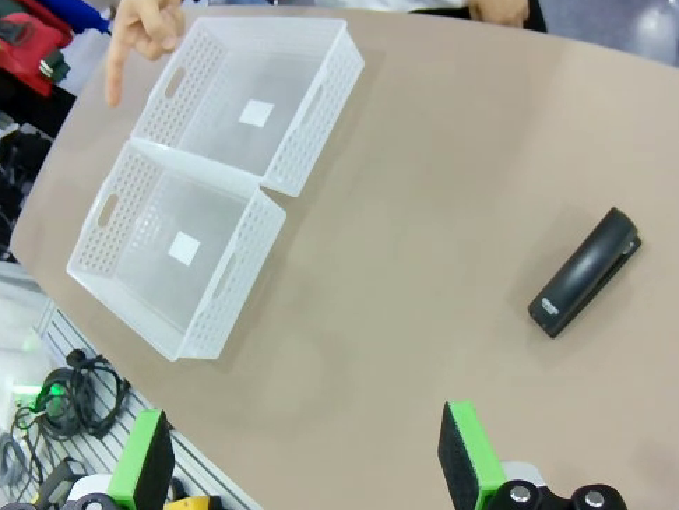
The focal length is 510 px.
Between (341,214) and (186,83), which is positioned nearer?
(341,214)

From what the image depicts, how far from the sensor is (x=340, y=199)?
56.1cm

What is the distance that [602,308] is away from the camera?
399 mm

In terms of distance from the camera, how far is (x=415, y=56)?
57.1 centimetres

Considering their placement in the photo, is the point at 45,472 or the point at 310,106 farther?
the point at 45,472

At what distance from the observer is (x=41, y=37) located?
1.954 feet

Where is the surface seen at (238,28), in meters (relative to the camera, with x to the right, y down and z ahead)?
(-0.139, -0.323, 0.663)

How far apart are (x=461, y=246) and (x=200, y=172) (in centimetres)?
34.3

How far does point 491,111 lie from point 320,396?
0.343m

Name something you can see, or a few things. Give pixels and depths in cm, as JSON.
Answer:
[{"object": "black stapler", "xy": [587, 274], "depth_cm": 37.2}]

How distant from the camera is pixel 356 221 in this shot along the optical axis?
54.2 centimetres

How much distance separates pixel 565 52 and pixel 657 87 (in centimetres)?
10.8

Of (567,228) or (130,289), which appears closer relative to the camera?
(567,228)

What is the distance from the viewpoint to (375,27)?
0.616 meters

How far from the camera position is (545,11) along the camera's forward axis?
1527mm

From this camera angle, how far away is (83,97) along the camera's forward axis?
0.965 m

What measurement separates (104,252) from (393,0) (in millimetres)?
559

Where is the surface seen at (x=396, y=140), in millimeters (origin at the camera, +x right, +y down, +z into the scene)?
(63, -126, 550)
